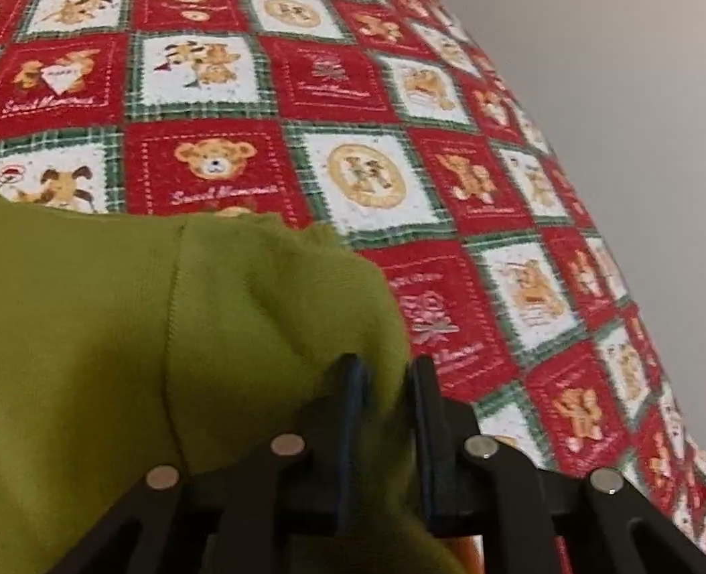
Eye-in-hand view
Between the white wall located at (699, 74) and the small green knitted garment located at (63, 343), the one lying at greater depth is the white wall.
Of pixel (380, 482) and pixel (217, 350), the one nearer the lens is pixel (380, 482).
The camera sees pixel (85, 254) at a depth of 13.3 cm.
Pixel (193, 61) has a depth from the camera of 22.0 cm.
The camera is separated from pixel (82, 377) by 11.8 cm.
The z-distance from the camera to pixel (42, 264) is 12.6 cm.
